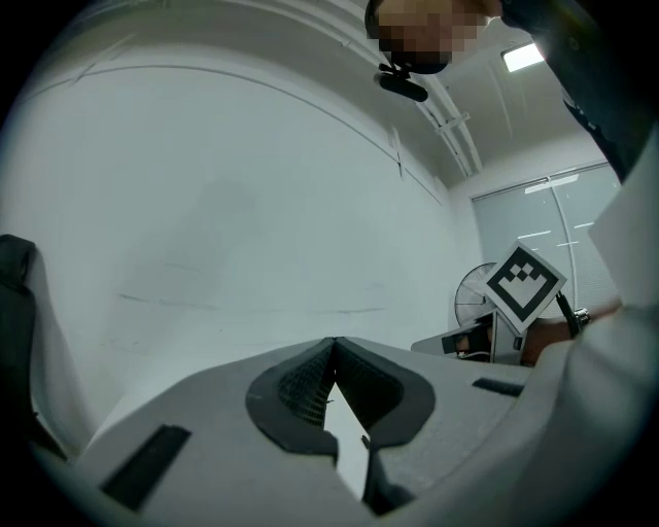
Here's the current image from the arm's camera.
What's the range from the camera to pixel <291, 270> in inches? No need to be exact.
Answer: Around 21 inches.
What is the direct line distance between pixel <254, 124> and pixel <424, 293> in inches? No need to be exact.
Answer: That's roughly 57 inches.
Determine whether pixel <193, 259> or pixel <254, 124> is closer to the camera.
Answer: Pixel <193, 259>, it seems.
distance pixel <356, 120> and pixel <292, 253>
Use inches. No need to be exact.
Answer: Roughly 47 inches.
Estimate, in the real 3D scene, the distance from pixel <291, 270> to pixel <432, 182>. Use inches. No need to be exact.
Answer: About 80 inches apart.
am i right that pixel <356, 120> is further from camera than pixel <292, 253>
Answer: yes
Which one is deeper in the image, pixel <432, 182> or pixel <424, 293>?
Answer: Pixel <432, 182> lies farther out.
